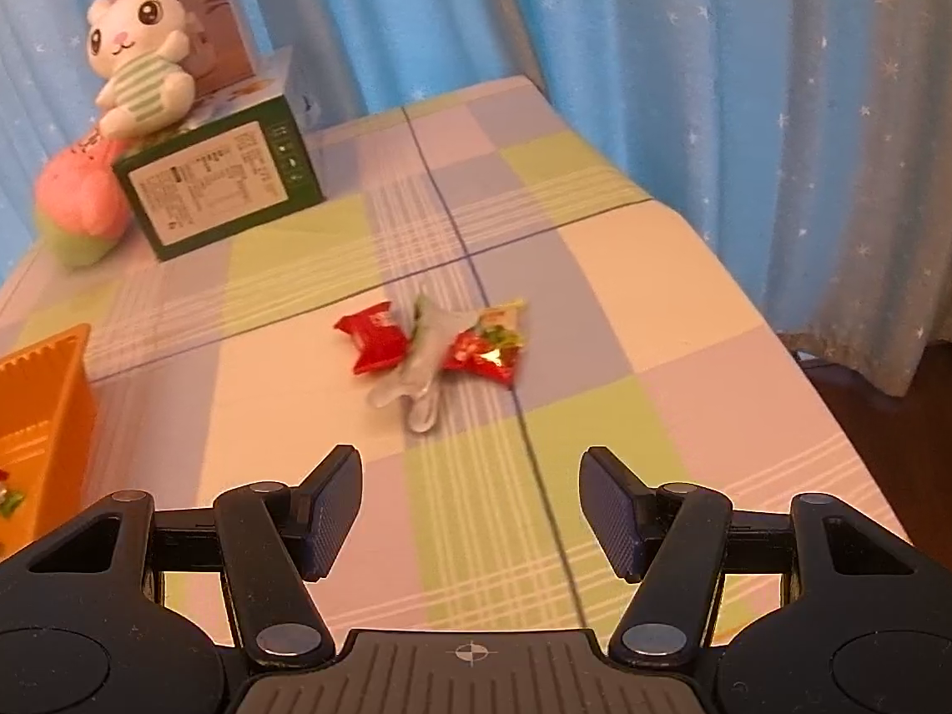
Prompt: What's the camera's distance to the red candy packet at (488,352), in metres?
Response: About 0.400m

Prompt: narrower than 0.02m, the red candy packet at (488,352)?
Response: Nope

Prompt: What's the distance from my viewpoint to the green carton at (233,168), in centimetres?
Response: About 59.8cm

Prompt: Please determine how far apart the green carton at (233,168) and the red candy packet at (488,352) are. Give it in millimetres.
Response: About 365mm

